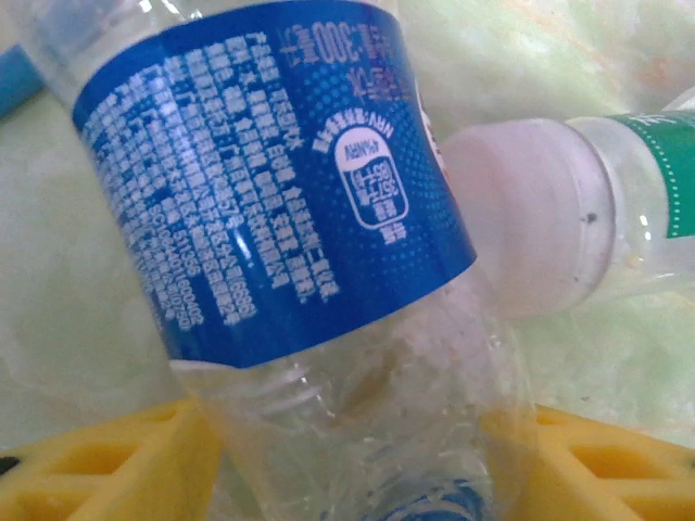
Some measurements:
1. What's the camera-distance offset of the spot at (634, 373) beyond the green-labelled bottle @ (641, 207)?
Depth difference is 0.048 m.
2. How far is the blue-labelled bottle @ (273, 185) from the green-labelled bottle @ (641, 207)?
Close to 0.068 m.
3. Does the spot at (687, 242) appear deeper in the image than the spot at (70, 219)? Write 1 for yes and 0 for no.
0
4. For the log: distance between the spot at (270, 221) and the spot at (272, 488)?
roughly 0.048 m
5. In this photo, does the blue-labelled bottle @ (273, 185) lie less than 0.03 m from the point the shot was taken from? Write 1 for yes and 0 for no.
0
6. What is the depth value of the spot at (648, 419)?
It's 0.125 m away.
